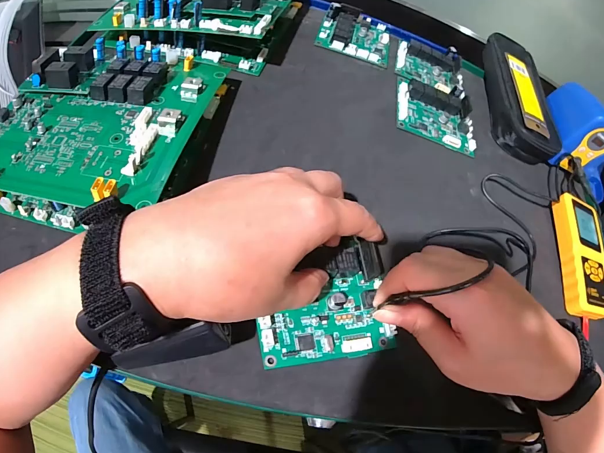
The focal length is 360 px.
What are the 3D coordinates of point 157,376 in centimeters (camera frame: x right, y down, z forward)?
(-9.3, 8.7, 19.4)

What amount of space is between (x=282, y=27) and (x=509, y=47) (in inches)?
13.24

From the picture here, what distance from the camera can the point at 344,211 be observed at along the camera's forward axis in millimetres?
189

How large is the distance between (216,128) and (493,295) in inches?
9.67

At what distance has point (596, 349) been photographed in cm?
28.6

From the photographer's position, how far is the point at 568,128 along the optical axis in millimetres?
355

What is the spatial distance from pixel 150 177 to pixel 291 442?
95.9cm

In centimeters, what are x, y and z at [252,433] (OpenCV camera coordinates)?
(-17.3, 59.8, 92.2)

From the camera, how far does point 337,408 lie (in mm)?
210

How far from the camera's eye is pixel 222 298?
14.6cm

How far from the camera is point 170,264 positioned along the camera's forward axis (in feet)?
0.44

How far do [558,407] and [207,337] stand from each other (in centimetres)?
21.6

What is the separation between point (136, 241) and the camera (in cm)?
13.5

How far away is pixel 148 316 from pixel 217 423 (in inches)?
38.33

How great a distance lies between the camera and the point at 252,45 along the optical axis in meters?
0.34

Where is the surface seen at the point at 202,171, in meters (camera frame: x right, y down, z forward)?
(-0.079, -0.043, 0.269)

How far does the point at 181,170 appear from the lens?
0.26 meters
